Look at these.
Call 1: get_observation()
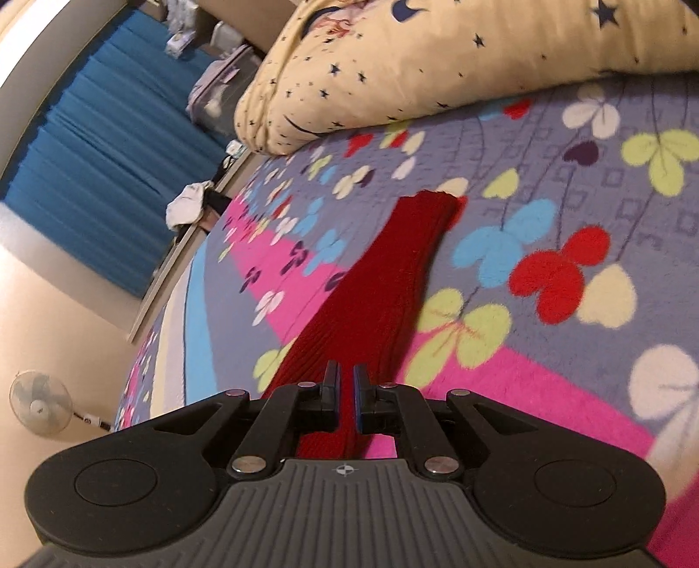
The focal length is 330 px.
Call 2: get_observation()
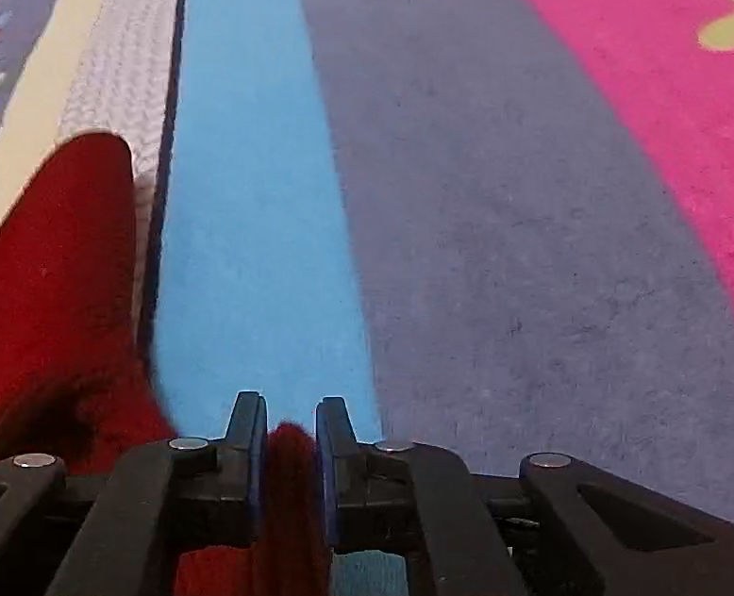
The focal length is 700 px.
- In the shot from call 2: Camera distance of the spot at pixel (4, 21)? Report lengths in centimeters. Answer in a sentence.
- The camera is 78.7 cm from the spot at pixel (4, 21).
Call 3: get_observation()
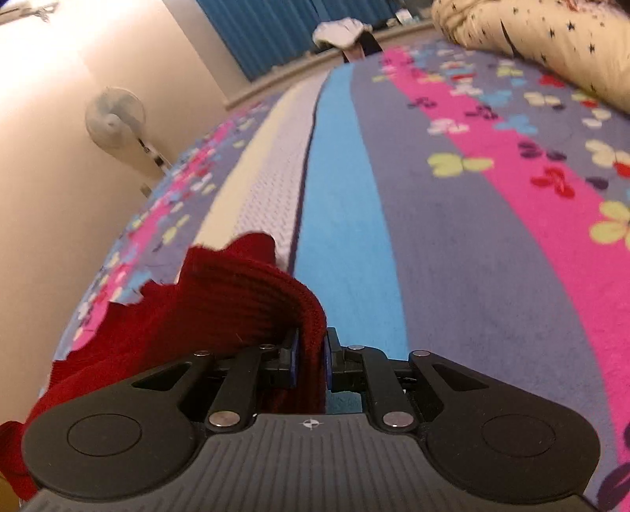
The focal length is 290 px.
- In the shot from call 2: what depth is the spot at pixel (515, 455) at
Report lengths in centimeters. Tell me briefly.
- Around 20.5 cm.
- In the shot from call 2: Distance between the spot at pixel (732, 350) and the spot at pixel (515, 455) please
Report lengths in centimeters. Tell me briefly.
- About 7.4 cm apart.
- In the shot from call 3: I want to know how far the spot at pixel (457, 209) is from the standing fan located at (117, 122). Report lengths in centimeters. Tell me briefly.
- approx 193.7 cm
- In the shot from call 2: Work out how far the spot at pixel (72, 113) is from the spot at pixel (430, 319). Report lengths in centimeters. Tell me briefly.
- Straight line: 37.5 cm.
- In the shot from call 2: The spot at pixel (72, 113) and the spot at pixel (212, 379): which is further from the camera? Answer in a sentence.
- The spot at pixel (72, 113) sits farther back.
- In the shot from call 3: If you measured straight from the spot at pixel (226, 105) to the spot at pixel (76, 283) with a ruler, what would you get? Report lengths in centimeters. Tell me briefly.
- About 143.0 cm apart.
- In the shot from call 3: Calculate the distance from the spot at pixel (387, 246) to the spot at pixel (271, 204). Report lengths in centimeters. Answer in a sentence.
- They're about 21.6 cm apart.
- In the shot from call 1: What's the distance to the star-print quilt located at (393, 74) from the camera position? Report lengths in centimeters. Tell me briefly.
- Depth: 32.7 cm.
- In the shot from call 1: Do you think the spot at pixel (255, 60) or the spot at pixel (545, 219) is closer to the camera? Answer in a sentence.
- It's the spot at pixel (545, 219).
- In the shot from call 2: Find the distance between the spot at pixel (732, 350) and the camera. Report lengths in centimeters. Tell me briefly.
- About 19.4 cm.
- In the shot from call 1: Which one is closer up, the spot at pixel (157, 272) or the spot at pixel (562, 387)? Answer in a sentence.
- The nearer one is the spot at pixel (562, 387).
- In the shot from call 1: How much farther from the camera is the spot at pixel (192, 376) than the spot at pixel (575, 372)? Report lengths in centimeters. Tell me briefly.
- by 39.1 cm
